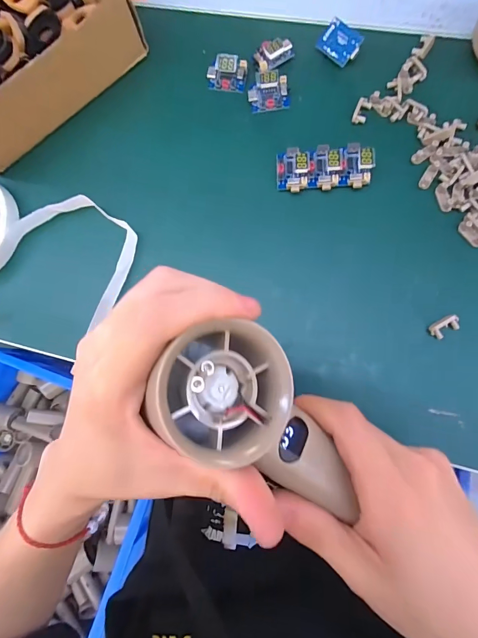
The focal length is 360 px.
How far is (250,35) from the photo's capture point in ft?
0.93

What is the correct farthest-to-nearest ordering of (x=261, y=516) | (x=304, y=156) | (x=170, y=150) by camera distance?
(x=170, y=150) → (x=304, y=156) → (x=261, y=516)

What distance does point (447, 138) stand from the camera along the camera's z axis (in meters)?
0.25

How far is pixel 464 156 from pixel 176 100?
0.708ft

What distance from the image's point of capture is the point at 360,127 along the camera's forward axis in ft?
0.86

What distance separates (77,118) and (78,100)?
0.01 metres

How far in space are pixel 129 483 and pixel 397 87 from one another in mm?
309

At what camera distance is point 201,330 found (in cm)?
14.2

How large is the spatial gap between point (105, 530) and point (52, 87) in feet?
2.69

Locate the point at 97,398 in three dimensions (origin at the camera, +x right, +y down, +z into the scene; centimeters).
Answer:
(-5.5, 3.1, 13.7)

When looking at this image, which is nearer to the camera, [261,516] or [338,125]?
[261,516]

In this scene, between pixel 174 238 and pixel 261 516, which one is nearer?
pixel 261 516

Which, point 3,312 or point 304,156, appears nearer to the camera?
point 304,156

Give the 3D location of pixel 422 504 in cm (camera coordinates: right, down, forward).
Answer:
(7.7, 7.8, 15.0)

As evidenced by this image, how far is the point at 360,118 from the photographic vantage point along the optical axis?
0.850ft

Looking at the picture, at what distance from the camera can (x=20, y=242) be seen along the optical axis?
283 mm

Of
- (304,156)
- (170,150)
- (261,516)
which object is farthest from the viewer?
(170,150)

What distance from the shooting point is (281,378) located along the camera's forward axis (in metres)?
0.15

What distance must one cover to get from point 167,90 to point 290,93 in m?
0.10

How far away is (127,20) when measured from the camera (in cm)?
26.2

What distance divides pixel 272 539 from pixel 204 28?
1.182 feet

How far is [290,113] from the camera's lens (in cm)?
27.1

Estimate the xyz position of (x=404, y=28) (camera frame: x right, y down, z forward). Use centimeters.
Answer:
(12.5, -21.7, 26.7)
